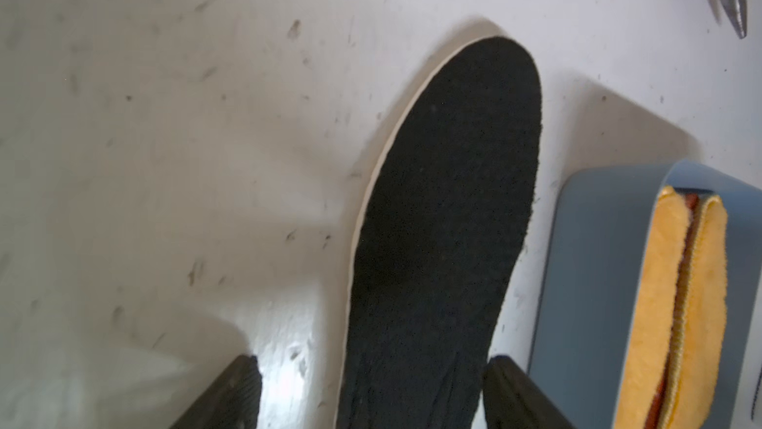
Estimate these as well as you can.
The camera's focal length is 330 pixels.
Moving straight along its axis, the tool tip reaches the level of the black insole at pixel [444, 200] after 45mm.
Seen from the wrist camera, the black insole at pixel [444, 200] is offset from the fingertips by 27mm right.
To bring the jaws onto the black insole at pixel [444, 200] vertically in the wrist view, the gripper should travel 28mm up.
